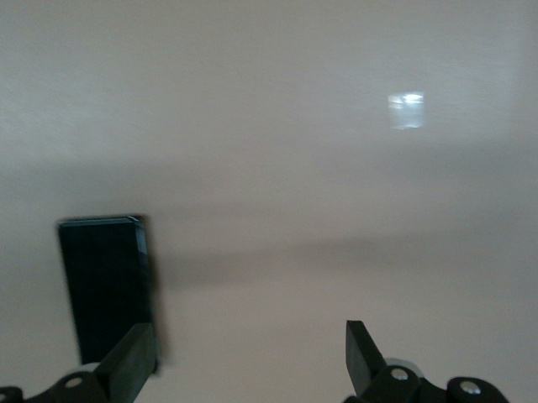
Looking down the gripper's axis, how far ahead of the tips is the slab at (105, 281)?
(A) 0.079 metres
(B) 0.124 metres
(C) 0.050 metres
B
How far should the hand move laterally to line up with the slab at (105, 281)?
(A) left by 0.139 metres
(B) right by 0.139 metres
A
